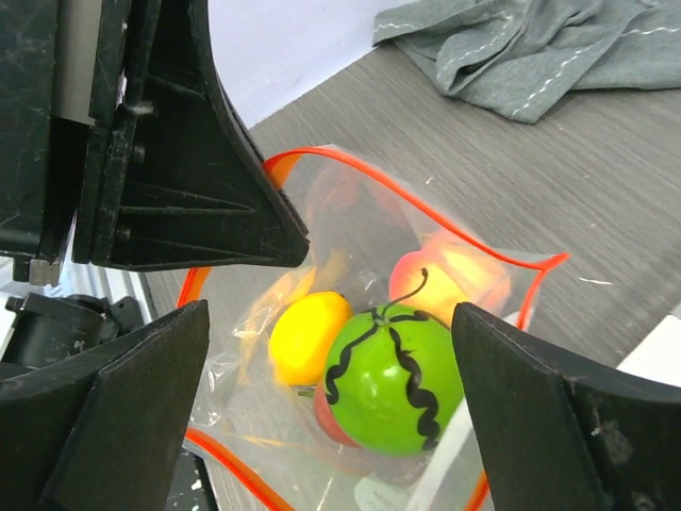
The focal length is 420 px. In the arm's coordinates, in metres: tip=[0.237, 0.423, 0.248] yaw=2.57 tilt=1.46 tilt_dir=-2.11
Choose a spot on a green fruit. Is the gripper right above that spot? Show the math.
Green fruit: at (394, 388)
Going straight down, the gripper lands at: (372, 374)
Offset right in the image ≈ 0.010 m
Offset up in the image ≈ -0.007 m
Image right, in the arm's axes = (cos(yaw), sin(yaw)) = (cos(2.57), sin(2.57)) = (-0.841, 0.541)
Image up, in the arm's axes = (-sin(yaw), cos(yaw)) = (-0.541, -0.841)
Move = offset right * image right + offset up * image up = 0.010 * (-0.841, 0.541) + (-0.007) * (-0.541, -0.841) = (-0.005, 0.011) m
New position = tip + move = (0.237, 0.423) + (-0.005, 0.011) = (0.232, 0.434) m
Length of the move = sqrt((-0.005)^2 + 0.011^2) = 0.012 m
Lined up (within 0.02 m)? 0.012 < 0.02, so yes
